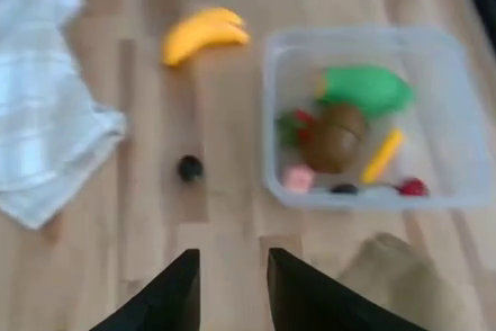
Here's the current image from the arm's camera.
Query: Give the lateral move that would center the gripper on the brown kiwi at pixel 339,131. (in inches)
Result: Maybe 4.1 inches to the right.
Query: How far does the hand have to reach forward to get level with the red berry at pixel 414,186 (inches)?
Result: That'd be 8.5 inches.
Query: Along the approach vector, what's the offset from the TCP to the brown kiwi at pixel 339,131 (inches)?
Result: About 8.5 inches along the axis.
